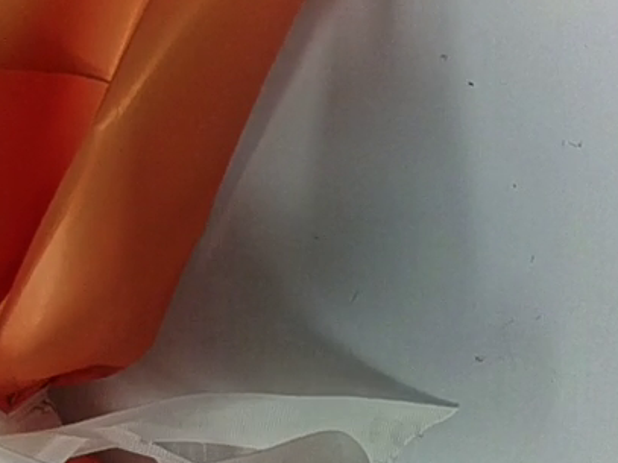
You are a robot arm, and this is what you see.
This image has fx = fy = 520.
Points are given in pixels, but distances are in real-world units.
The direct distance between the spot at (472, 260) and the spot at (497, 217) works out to 0.016 metres.
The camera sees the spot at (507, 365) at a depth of 0.153 metres.
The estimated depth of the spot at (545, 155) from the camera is 0.158 metres.
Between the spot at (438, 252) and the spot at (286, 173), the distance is 0.055 metres.
